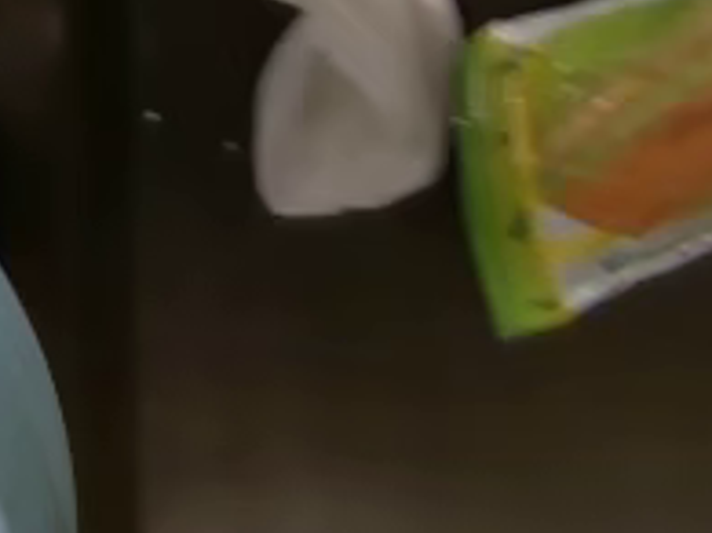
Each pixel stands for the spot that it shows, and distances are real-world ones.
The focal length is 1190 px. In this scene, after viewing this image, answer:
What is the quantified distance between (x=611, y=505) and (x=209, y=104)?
106 mm

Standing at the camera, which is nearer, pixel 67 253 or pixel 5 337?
pixel 5 337

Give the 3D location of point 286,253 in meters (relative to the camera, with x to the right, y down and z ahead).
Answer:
(-0.014, -0.003, 0.240)

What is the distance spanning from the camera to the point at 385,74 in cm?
23.9

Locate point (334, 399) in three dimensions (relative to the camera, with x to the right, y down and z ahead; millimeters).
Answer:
(-5, 25, 236)

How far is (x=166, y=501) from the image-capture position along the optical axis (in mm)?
235

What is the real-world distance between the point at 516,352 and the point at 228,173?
2.54 inches

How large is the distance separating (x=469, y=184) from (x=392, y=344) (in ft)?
0.112

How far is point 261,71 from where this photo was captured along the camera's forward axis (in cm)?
24.5

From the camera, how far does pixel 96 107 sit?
24.4 centimetres

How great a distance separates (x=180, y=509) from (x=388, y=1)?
107mm

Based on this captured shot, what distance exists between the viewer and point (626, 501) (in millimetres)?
229

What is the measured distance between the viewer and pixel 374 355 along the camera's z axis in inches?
9.30

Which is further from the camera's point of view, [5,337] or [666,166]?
[666,166]

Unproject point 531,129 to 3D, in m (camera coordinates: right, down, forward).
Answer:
(0.030, -0.025, 0.225)

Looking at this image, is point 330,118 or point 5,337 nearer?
point 5,337

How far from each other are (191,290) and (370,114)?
50 millimetres

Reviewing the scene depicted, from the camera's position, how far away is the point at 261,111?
0.799 feet

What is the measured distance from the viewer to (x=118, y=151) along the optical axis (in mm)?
244

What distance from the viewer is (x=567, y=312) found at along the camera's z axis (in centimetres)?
22.7

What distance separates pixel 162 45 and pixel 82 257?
4.8 centimetres
